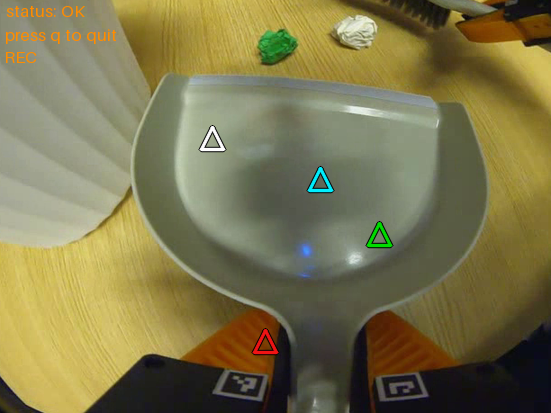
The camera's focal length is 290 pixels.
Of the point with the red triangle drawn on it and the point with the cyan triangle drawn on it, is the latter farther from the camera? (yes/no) yes
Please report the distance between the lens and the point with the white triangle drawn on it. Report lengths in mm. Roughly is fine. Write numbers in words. one hundred sixty-four millimetres
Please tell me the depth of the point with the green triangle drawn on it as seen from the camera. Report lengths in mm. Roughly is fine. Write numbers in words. one hundred fifty-three millimetres
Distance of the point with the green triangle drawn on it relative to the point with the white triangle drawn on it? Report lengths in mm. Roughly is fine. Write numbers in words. one hundred seventeen millimetres
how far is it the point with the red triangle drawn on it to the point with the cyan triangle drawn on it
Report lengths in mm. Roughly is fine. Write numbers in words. one hundred three millimetres
